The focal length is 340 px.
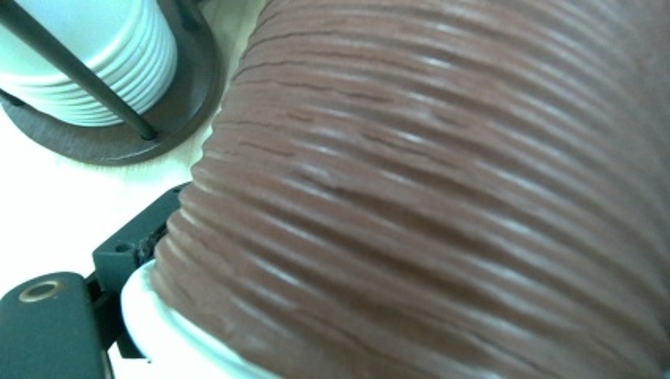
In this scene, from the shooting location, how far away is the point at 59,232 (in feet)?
0.55

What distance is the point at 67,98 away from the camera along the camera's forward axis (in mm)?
138

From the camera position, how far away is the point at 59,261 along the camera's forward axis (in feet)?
0.54

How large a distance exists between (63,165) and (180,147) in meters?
0.06

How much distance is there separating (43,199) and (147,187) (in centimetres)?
5.0

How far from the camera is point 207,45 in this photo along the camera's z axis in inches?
7.24

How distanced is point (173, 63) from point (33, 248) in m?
0.11

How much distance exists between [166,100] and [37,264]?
0.10 metres

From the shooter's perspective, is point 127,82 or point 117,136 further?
point 117,136

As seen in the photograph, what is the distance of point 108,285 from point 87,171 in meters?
0.15

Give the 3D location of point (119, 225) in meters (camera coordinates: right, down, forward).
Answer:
(-0.108, 0.018, 0.171)

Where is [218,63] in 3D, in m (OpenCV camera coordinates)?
(-0.065, -0.071, 0.193)

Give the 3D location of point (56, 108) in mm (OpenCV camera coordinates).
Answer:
(-119, -34, 145)

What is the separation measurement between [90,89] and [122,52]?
2.9 centimetres

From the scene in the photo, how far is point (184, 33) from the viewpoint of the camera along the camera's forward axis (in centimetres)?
18.2

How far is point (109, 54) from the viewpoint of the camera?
13.1cm

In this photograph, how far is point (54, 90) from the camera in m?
0.13

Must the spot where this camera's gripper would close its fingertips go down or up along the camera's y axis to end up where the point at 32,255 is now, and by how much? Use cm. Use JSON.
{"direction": "down", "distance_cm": 2.6}

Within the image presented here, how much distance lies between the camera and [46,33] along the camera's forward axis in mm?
93

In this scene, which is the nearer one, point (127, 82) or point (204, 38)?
point (127, 82)

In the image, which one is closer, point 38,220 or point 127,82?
point 127,82

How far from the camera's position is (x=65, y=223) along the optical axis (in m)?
0.17

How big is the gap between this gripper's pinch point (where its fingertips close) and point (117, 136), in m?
0.13

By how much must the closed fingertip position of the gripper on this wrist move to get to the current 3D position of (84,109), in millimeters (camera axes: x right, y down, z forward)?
(-121, -42, 38)
